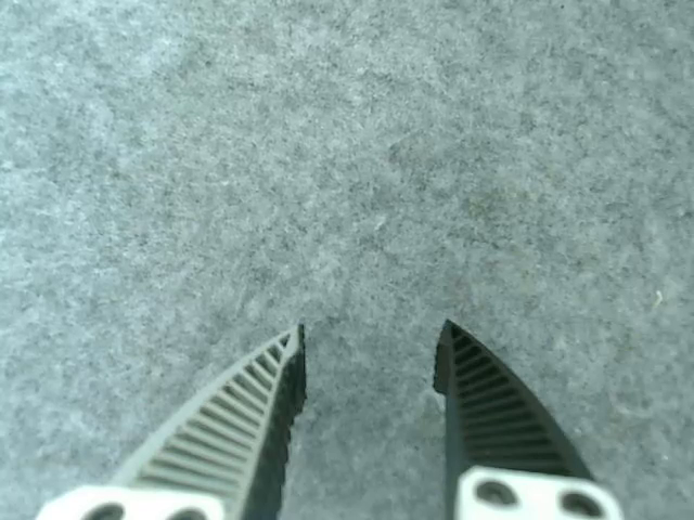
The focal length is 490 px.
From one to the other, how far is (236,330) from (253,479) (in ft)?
0.216

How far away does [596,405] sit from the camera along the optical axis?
0.161m

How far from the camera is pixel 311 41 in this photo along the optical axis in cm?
15.8

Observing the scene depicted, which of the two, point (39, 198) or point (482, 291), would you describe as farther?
point (482, 291)

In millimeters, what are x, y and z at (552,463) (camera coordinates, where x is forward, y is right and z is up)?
(79, 33, -33)

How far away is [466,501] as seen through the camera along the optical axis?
0.070m

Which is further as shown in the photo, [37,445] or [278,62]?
[278,62]

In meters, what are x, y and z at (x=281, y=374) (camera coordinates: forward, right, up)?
(0.105, -0.014, -0.024)

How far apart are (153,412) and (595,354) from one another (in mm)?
139

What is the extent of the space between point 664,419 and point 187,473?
0.159 metres

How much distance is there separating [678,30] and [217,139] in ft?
0.591

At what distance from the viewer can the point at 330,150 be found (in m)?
0.154

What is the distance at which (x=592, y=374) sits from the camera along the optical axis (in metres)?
0.162

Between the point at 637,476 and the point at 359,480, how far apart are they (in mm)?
93

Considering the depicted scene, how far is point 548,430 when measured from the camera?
0.086 meters

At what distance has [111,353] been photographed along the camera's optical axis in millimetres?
134

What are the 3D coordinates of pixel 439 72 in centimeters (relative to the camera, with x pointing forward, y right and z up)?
(16.5, 3.2, 6.3)

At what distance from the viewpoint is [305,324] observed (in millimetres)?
146

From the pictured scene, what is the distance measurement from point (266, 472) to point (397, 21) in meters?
0.144

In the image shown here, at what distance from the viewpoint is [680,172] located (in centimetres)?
18.0
